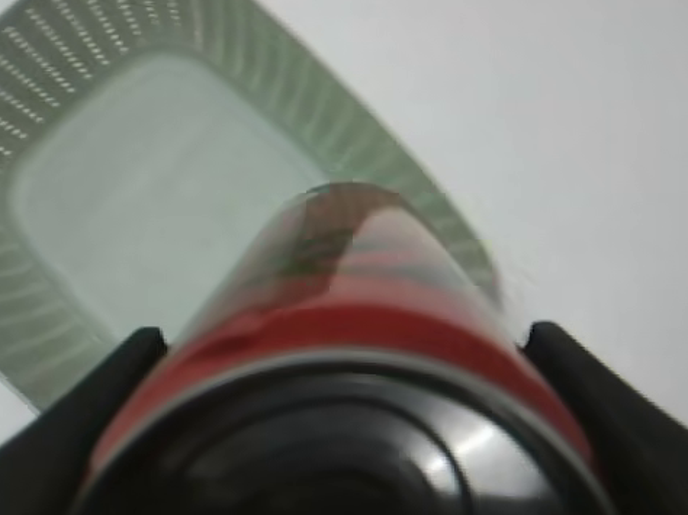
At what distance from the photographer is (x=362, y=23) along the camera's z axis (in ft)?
1.13

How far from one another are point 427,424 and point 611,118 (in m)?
0.31

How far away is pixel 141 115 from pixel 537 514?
0.972 feet

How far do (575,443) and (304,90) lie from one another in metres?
0.25

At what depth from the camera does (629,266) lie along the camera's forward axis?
0.34 m

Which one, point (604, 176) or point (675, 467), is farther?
point (604, 176)

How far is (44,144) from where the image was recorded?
0.33 meters

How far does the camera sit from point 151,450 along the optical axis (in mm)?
74

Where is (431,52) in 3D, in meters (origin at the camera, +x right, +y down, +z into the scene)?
(0.043, -0.100, 0.345)

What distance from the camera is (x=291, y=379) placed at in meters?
0.07

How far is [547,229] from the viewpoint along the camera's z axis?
340 millimetres

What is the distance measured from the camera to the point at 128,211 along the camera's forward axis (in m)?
0.33

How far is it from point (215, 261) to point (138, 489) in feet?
0.85

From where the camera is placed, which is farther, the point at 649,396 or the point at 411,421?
the point at 649,396

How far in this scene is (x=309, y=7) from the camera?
0.34 metres

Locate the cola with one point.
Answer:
(353,337)

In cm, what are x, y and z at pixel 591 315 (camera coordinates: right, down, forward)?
(11.8, 2.8, 34.0)
